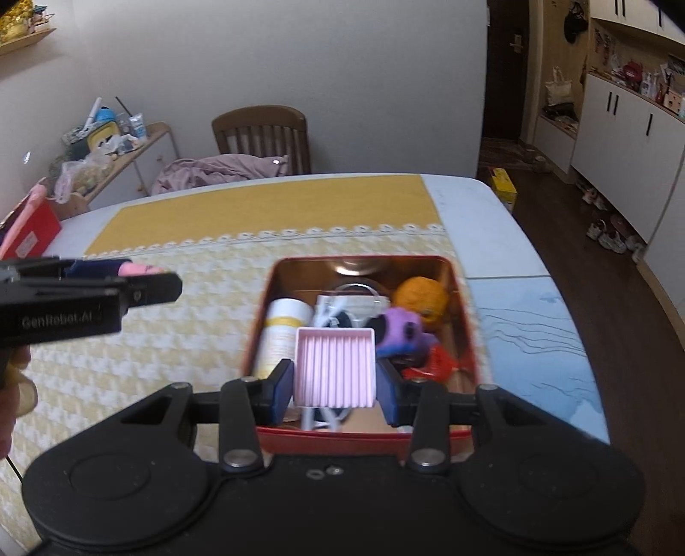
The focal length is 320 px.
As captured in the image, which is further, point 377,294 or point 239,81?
point 239,81

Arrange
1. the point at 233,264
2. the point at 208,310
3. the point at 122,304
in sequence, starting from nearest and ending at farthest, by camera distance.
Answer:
the point at 122,304 < the point at 208,310 < the point at 233,264

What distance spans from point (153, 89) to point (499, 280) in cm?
137.8

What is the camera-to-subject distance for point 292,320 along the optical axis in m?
0.284

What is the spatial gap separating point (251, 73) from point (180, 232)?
33.15 inches

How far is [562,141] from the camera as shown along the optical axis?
1.886 meters

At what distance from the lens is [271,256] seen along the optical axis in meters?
0.430

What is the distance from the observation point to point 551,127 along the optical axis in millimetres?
1981

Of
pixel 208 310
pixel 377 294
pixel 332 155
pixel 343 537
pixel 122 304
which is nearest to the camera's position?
pixel 343 537

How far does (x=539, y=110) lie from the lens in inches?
82.43

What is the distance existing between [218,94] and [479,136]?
1066 millimetres

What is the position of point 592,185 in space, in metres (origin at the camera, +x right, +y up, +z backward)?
(1.955, 0.811, -1.732)

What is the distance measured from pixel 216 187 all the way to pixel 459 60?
1.003m

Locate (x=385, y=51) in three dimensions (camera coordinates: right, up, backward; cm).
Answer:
(17.9, 86.5, -89.4)

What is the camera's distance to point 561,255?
1428mm

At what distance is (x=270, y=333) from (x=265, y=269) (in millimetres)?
158

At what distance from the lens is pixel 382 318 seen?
10.13 inches

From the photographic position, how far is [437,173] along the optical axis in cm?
125.5

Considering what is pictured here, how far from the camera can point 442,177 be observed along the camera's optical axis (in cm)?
55.0

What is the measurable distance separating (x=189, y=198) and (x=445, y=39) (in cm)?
103.9

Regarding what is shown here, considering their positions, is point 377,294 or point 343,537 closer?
point 343,537

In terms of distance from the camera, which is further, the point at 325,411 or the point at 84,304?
the point at 325,411

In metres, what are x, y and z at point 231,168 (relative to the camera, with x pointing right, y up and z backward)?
(-0.363, 0.432, -1.018)
